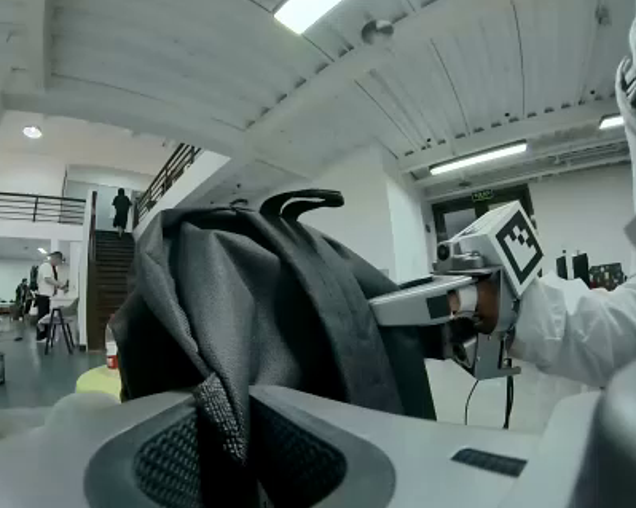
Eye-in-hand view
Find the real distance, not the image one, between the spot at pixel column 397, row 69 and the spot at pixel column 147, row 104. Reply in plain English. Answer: A string stretched from the spot at pixel column 397, row 69 to the spot at pixel column 147, row 104 would measure 2.10 metres.
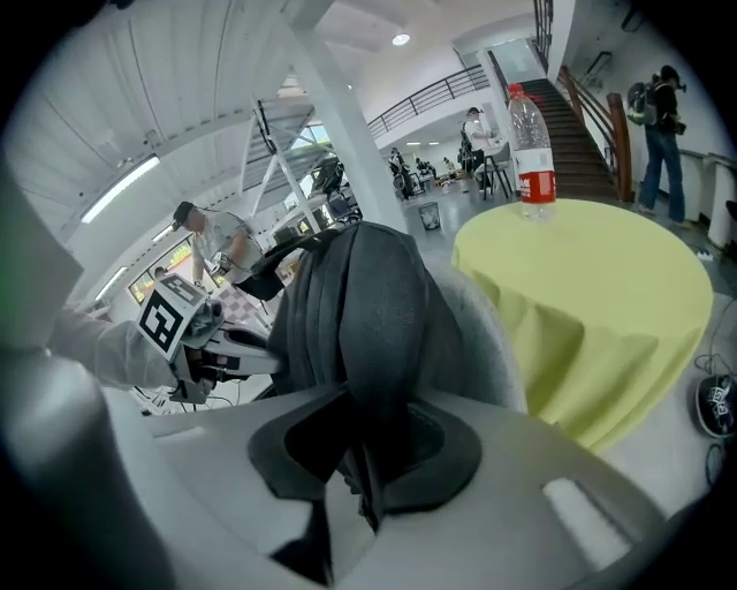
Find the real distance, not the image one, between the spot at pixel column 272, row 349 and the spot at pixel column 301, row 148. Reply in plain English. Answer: A string stretched from the spot at pixel column 272, row 349 to the spot at pixel column 301, row 148 would measure 1.45 metres.
